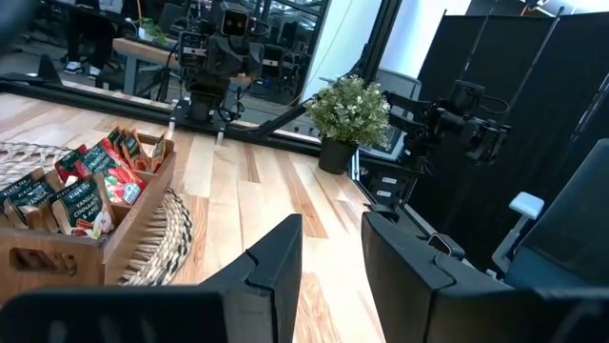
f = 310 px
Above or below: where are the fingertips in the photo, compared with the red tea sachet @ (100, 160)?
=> The fingertips appear below the red tea sachet @ (100, 160) in the photo.
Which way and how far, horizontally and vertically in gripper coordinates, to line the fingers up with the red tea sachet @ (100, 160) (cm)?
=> It's 21.9 cm left and 3.7 cm down in the gripper's frame.
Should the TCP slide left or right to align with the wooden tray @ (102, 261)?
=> Pretty sure it's left.
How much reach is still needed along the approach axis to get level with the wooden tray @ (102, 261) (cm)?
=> 9.9 cm ahead.
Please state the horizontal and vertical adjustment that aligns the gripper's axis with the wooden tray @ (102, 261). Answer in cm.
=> In the gripper frame, pointing the fingers straight at the wooden tray @ (102, 261) calls for a shift of 16.6 cm left and 8.7 cm down.
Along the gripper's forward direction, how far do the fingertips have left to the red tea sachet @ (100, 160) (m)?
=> 0.198 m or so.
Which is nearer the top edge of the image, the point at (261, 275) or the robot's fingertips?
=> The robot's fingertips are closer to the top edge than the point at (261, 275).
